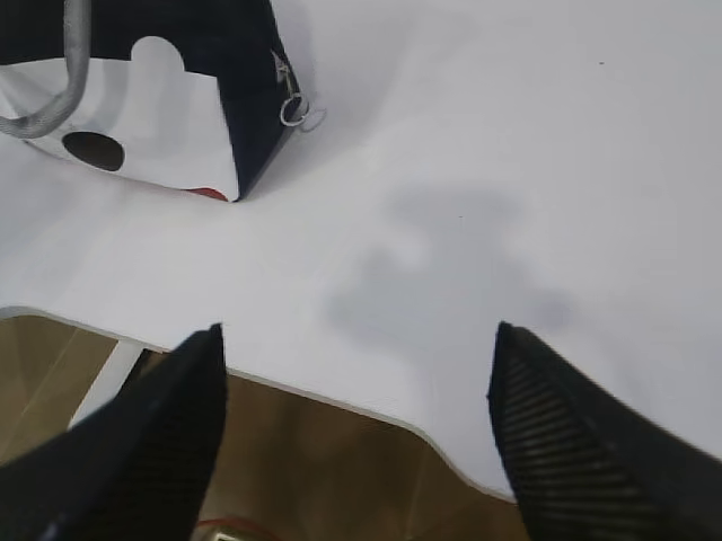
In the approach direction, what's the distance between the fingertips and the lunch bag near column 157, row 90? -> Close to 33.2 cm.
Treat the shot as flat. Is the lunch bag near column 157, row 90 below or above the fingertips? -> In the shot, the lunch bag near column 157, row 90 is above the fingertips.
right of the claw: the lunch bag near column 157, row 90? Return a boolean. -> false
